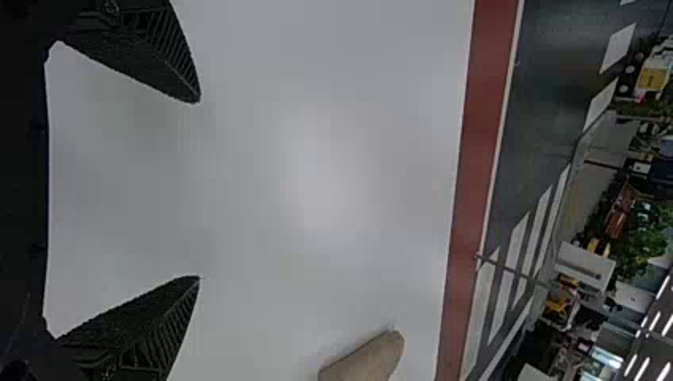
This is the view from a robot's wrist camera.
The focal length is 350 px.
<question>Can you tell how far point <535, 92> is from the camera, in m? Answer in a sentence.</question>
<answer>Point <535, 92> sits 3.28 metres from the camera.</answer>
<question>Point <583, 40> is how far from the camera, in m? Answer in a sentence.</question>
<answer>From the viewpoint of this photo, point <583, 40> is 3.94 metres away.</answer>
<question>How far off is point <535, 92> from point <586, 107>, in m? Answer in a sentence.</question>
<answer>The direct distance between point <586, 107> and point <535, 92> works out to 2.64 metres.</answer>
